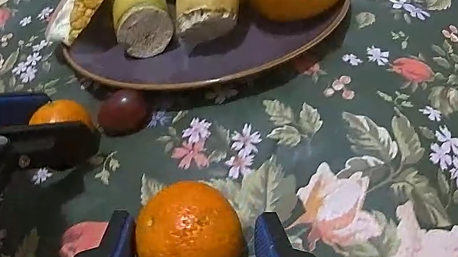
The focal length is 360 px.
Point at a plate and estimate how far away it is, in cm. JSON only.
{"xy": [259, 44], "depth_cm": 19.8}
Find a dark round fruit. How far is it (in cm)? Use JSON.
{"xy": [123, 112], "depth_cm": 16.7}
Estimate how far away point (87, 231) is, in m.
0.139
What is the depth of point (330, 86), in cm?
16.2
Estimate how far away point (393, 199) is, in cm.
12.1
